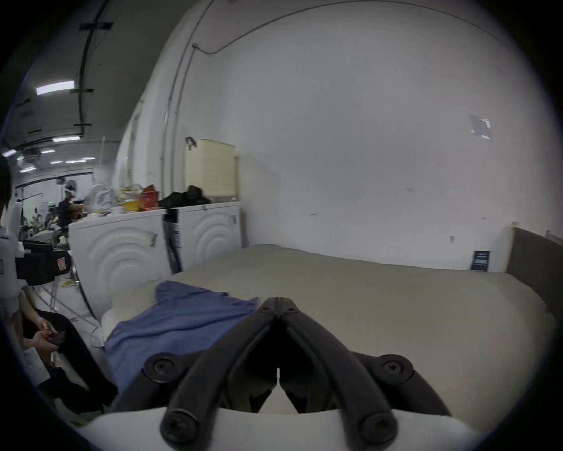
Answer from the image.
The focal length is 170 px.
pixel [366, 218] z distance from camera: 98.0 centimeters
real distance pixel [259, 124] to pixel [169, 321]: 147.9 centimeters
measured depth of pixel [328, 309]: 52.4 centimeters
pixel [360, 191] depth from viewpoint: 97.8 centimeters
